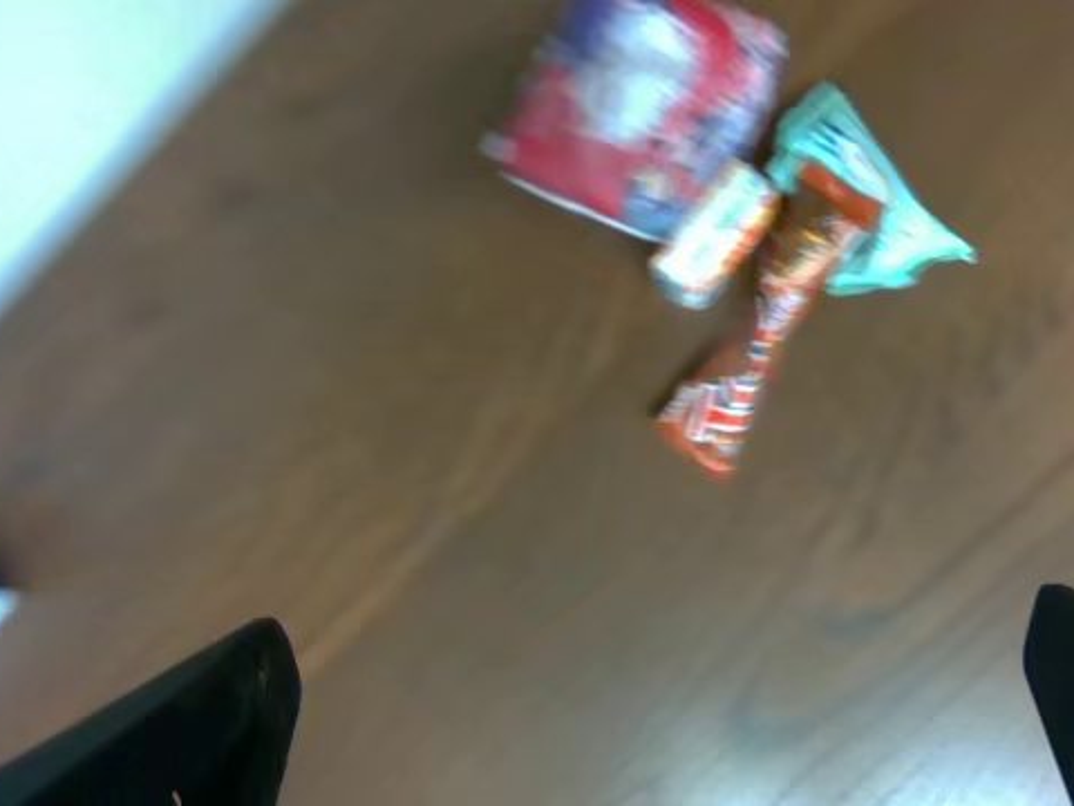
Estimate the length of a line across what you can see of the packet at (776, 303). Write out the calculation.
True size ≈ 17.0 cm
Endpoints: (687, 456), (846, 183)
Size in pixels = √((846 − 687)² + (456 − 183)²) = 316 px
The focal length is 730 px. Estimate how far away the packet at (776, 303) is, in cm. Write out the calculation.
Distance from the camera = focal length × true size / size in pixels = 730 × 17.0 / 316 = 39.3 cm
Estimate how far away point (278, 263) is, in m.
0.46
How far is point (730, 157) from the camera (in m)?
0.38
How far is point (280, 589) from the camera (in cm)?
43.8
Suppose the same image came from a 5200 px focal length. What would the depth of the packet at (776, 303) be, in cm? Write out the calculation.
Distance from the camera = focal length × true size / size in pixels = 5200 × 17.0 / 316 = 279.7 cm
